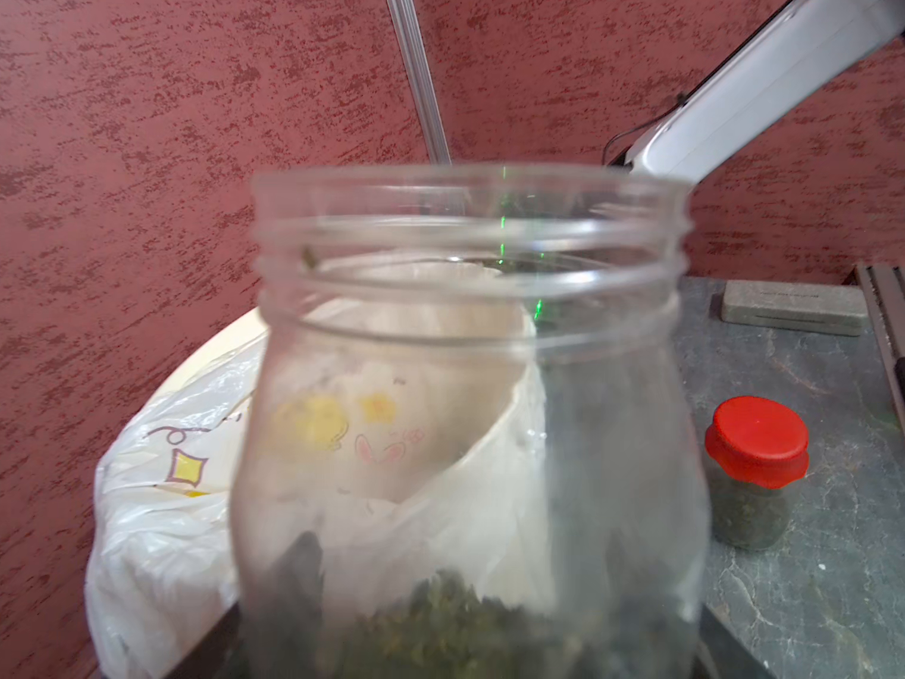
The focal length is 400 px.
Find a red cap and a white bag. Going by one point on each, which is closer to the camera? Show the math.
Red cap: at (779, 444), depth ≈ 32.3 cm
White bag: at (160, 568), depth ≈ 16.3 cm
Depths: 16.3 < 32.3
Answer: white bag
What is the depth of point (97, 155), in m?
0.411
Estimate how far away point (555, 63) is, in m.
0.688
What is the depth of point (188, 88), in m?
0.473
